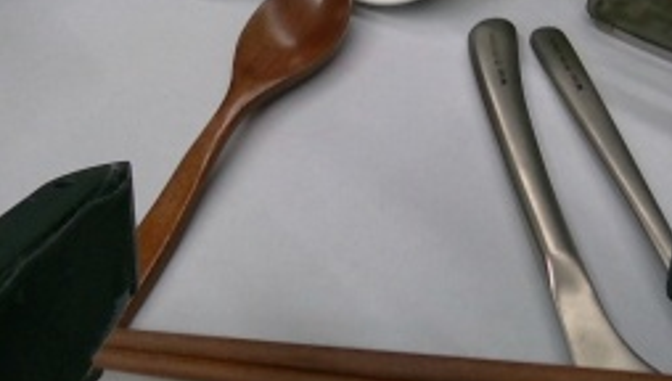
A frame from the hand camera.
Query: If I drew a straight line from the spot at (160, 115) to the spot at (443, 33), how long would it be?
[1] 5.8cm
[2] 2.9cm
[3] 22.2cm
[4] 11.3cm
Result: [4] 11.3cm
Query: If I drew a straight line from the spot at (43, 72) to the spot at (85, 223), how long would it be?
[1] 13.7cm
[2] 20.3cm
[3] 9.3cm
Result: [2] 20.3cm
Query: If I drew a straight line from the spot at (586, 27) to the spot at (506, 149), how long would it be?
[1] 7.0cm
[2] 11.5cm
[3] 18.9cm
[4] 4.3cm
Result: [1] 7.0cm
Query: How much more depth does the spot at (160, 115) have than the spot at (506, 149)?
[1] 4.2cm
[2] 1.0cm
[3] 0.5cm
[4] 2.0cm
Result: [1] 4.2cm
